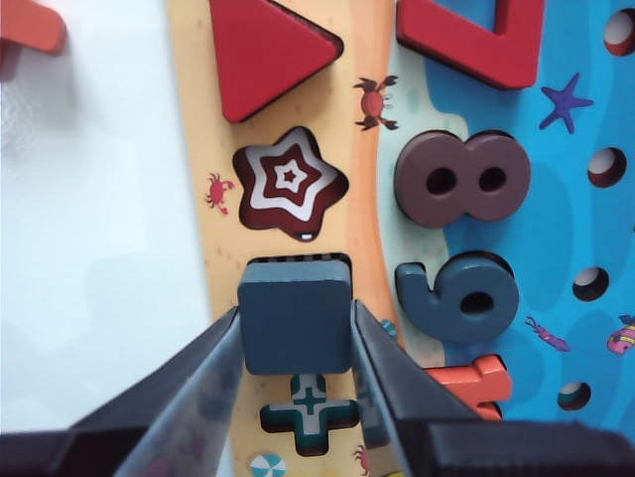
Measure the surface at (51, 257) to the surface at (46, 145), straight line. 0.033 m.
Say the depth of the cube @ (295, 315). 0.115 m.
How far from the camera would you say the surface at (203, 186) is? 0.137 m.
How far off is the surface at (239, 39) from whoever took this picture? 0.118 m.
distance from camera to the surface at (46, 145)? 0.125 m.
